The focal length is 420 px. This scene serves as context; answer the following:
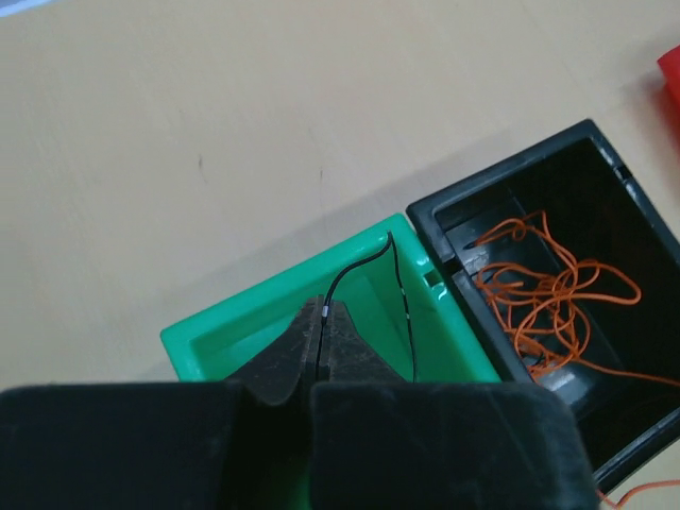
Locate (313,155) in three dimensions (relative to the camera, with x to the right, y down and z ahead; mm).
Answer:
(-20, -71, 282)

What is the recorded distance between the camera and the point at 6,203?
0.829 ft

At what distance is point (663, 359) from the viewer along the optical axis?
0.238m

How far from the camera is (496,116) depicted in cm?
30.4

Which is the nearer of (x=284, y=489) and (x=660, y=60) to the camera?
(x=284, y=489)

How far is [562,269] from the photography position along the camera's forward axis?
27.4 cm

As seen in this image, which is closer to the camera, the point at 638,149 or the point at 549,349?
the point at 549,349

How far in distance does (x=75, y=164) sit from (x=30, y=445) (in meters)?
0.285

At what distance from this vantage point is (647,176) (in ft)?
1.001

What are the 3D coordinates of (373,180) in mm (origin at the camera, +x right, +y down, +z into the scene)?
(21, -55, 282)

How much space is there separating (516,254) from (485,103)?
0.382ft

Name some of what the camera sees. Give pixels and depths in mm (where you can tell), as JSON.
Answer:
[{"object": "green bin", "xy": [267, 292], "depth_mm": 179}, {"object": "thin black wire", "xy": [409, 326]}, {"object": "black bin", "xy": [499, 175], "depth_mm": 203}]

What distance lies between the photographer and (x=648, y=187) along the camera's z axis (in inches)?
11.94

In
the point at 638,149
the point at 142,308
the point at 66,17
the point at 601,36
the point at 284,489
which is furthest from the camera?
the point at 601,36

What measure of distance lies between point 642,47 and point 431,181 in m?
0.221

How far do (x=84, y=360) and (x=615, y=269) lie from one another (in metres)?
0.311

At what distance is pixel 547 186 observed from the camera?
0.835 feet

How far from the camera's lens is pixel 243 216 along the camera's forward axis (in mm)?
267
